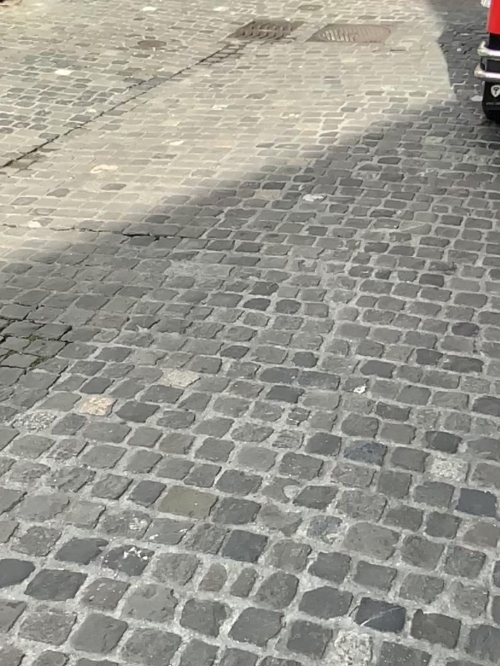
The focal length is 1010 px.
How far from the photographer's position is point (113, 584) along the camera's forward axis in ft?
6.97

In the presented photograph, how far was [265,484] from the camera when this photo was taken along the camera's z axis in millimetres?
2418

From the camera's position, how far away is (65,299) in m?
3.43

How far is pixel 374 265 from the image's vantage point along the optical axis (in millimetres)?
3544

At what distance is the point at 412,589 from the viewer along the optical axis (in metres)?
2.08

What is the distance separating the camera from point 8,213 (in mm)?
4206

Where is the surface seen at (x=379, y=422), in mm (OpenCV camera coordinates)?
(342, 237, 2649)

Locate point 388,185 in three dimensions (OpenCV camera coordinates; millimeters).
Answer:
(587, -623, 4277)

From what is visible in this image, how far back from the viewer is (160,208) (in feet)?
13.6

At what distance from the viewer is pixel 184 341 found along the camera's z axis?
3.09 metres

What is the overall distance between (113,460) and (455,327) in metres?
1.20

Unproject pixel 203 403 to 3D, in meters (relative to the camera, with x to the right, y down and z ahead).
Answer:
(-0.13, 0.19, 2.76)

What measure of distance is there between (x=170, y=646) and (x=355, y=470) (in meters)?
0.71

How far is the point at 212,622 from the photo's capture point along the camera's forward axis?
2.01 metres
